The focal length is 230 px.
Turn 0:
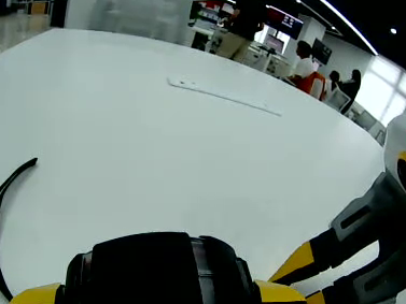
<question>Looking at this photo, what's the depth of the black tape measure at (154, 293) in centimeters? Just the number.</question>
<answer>6.2</answer>
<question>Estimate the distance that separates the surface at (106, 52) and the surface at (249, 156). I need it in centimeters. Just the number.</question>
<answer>47.9</answer>
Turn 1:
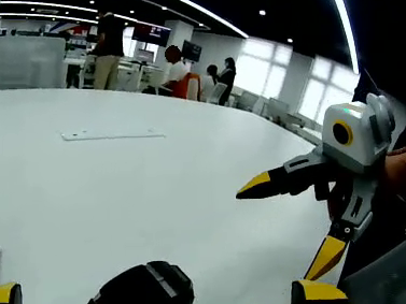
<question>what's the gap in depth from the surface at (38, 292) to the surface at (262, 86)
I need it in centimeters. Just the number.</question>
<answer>619.5</answer>
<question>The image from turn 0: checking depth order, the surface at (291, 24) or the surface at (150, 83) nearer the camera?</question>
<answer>surface at (150, 83)</answer>
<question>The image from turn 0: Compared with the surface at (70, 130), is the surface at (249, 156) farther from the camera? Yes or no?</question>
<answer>yes</answer>
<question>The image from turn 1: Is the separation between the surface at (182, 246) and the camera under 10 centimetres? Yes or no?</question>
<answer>no</answer>
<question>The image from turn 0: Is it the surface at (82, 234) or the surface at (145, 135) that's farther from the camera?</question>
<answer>surface at (145, 135)</answer>
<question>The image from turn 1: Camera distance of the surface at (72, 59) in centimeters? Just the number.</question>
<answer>303.7</answer>
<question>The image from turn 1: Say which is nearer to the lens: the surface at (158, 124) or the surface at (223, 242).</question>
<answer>surface at (223, 242)</answer>
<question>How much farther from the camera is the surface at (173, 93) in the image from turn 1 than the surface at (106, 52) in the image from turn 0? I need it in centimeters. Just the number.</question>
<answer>299.5</answer>
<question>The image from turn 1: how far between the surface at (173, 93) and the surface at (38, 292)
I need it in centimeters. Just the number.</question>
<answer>357.1</answer>
